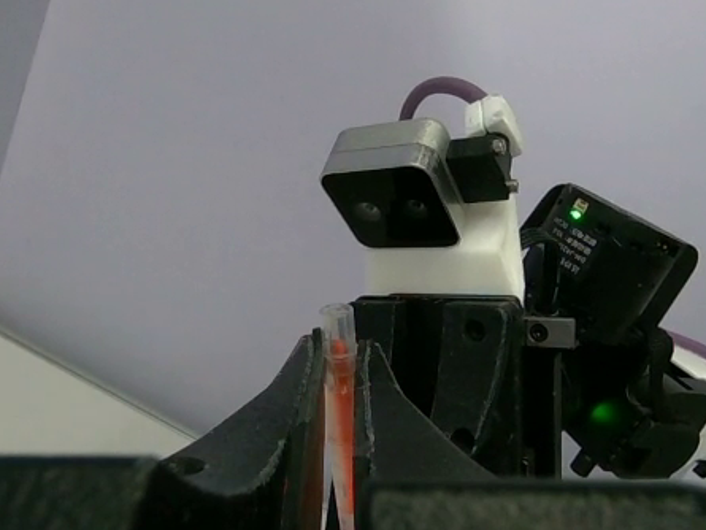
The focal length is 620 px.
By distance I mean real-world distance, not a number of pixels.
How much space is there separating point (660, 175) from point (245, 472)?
0.690m

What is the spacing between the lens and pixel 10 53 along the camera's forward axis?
72.7 cm

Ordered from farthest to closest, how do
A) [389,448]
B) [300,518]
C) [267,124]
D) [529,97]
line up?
[267,124] > [529,97] > [389,448] > [300,518]

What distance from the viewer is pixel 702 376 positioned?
334 millimetres

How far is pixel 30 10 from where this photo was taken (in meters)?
0.724

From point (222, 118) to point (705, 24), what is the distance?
1.734ft

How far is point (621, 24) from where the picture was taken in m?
0.636

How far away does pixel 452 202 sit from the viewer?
0.694 feet

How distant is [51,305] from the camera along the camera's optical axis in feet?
2.739

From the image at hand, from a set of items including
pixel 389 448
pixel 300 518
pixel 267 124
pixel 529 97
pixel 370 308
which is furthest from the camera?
pixel 267 124

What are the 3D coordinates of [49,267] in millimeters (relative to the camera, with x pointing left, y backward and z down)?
(398, -824, 4)

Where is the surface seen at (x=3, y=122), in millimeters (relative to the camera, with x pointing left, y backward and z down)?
(426, -770, -173)

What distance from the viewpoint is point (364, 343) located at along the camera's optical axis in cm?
14.0

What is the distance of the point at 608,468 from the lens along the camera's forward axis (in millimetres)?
295

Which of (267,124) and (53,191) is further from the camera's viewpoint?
(53,191)

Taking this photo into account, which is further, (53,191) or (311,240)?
(53,191)

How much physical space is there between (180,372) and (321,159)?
0.337m

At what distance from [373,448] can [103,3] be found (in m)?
0.789

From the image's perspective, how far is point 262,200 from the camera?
74.7 centimetres

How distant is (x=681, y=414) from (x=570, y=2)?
490mm

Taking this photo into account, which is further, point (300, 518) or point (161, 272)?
point (161, 272)

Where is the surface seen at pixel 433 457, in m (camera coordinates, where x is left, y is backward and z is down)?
(-0.011, -0.080, 0.025)

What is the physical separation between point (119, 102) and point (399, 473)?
0.772 m
